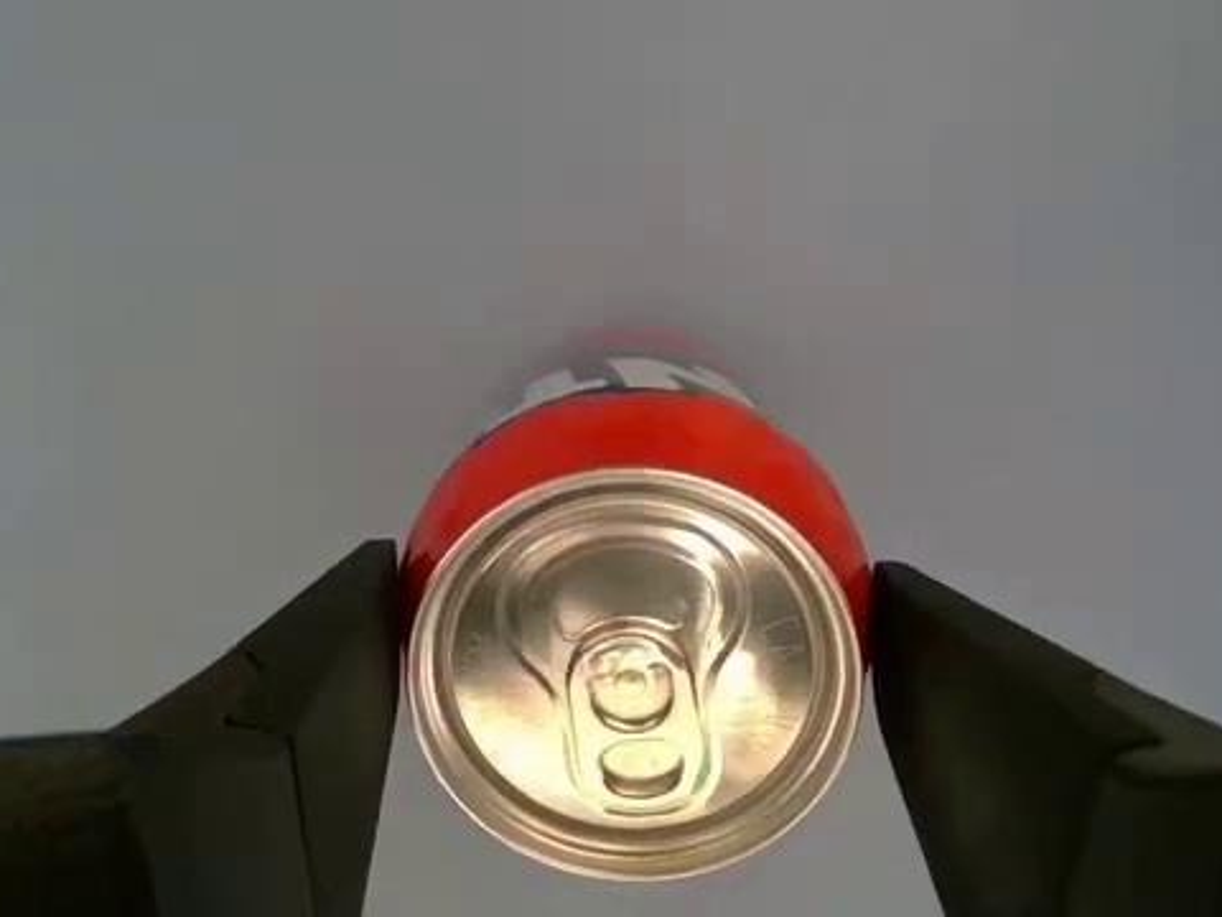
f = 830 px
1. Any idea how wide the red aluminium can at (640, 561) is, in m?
0.058 meters
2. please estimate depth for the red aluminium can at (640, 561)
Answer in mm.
92 millimeters
